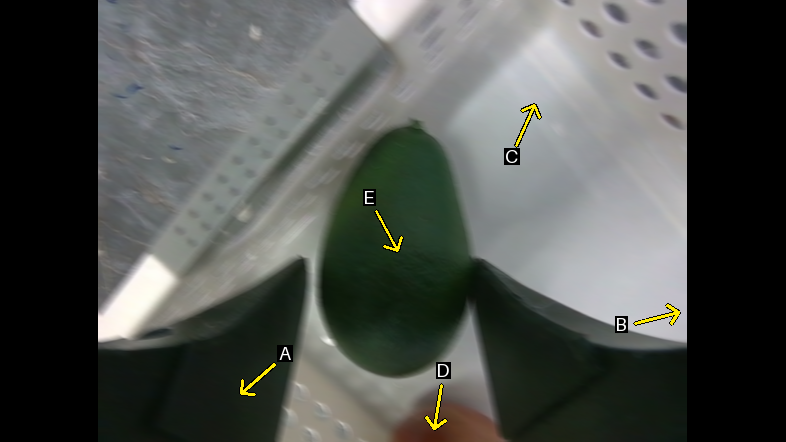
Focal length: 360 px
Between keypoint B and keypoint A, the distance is 18.9 cm.
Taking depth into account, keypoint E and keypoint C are 9.0 cm apart.
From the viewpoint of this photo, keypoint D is 15.8 cm away.
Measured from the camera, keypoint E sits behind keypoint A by 3.2 cm.
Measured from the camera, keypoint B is 16.7 cm away.
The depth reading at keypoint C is 15.1 cm.
